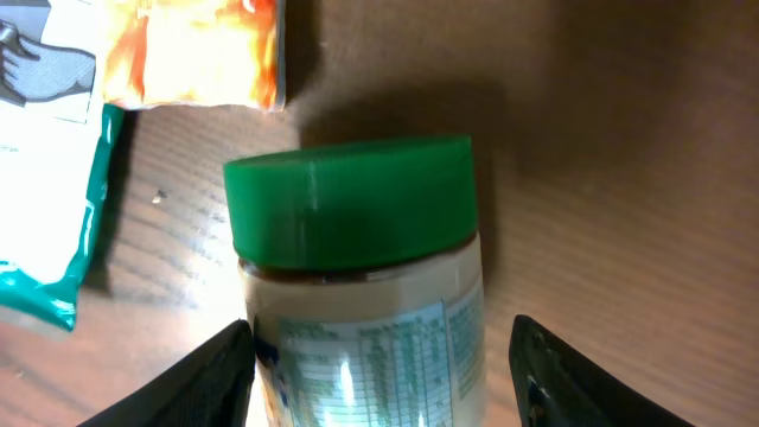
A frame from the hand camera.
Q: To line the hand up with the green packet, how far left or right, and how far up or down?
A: 116 millimetres left, 14 millimetres up
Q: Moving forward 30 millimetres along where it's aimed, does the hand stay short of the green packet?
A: Yes
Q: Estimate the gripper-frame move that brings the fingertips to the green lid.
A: 2 millimetres left, 40 millimetres up, 2 millimetres back
